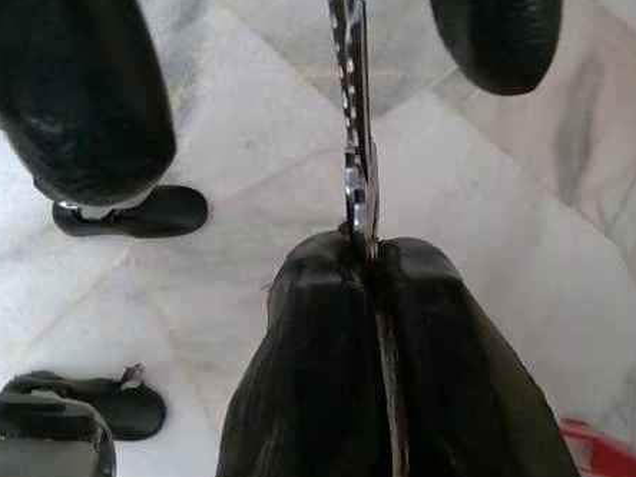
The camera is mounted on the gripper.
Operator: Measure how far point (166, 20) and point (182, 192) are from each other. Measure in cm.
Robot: 26 cm.
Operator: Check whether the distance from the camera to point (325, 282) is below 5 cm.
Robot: No.
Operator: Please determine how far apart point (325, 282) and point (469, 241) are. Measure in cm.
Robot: 78 cm.
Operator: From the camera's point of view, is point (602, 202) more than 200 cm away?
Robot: No.
